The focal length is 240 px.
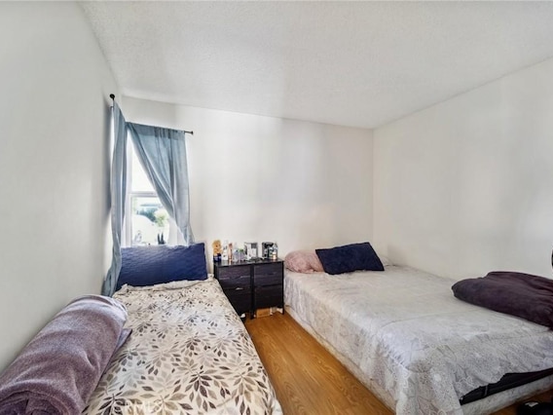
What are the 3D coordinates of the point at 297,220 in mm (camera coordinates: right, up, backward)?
(284, -187, -3475)

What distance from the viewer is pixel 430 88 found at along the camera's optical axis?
263cm

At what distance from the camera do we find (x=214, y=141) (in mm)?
3016

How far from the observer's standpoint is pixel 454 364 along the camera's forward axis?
1421 mm

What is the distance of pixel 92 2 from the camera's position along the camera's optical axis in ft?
4.66

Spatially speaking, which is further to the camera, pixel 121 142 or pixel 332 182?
pixel 332 182

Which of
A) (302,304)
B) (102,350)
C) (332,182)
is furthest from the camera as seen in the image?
(332,182)

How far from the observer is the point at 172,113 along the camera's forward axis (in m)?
2.84

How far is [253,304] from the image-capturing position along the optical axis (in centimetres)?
287

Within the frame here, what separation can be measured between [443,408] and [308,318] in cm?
136

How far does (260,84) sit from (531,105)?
8.03 feet

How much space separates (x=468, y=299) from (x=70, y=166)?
3.06 metres

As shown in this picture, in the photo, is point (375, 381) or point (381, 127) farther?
point (381, 127)

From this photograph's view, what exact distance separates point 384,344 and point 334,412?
0.55m

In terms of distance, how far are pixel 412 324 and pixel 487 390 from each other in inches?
19.4

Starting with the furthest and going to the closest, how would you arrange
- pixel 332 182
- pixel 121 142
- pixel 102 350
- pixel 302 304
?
pixel 332 182
pixel 302 304
pixel 121 142
pixel 102 350

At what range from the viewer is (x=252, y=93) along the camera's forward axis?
8.60ft

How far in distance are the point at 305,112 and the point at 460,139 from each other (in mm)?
1778

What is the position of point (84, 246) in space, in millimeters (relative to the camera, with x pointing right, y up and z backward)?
(-1290, -263, -1538)

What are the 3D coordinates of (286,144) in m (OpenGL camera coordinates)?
(0.13, 0.89, -3.43)

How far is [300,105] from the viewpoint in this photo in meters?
2.98

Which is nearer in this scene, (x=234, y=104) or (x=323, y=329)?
(x=323, y=329)

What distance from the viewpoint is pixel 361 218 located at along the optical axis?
3.90 meters
